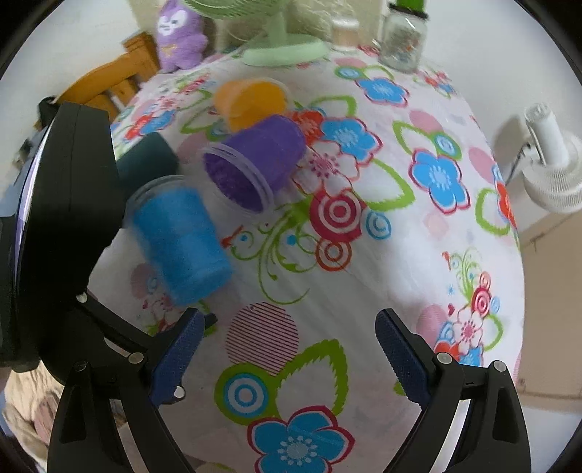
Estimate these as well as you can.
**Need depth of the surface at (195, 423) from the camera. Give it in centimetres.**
14.1

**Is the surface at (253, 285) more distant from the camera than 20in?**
No.

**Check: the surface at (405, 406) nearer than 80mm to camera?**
No.

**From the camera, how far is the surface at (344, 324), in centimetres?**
16.2

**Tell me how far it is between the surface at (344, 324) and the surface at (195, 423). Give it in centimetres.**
16.1

